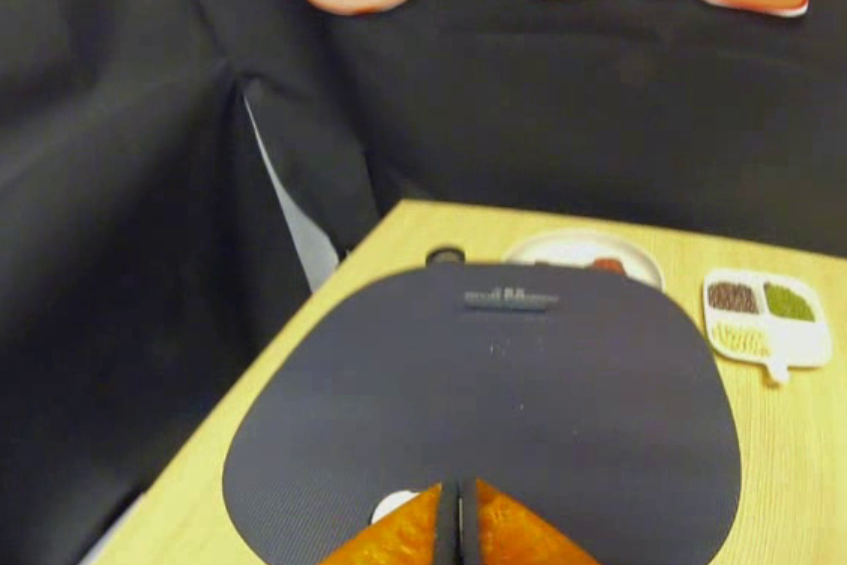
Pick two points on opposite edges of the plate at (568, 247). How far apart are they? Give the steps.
Physical size ~ 18.2 cm
Opposite edges: (523, 241), (656, 265)
Size in the image = sqrt((656 - 523)**2 + (265 - 241)**2) = 135 px
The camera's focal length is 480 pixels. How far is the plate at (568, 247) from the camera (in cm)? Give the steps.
Depth = focal length * physical size / size in the image = 480 * 18.2 / 135 = 64.7 cm
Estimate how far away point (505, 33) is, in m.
0.573
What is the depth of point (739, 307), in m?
0.497
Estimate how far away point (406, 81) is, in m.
0.716
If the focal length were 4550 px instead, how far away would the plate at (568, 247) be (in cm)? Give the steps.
Depth = focal length * physical size / size in the image = 4550 * 18.2 / 135 = 613.4 cm
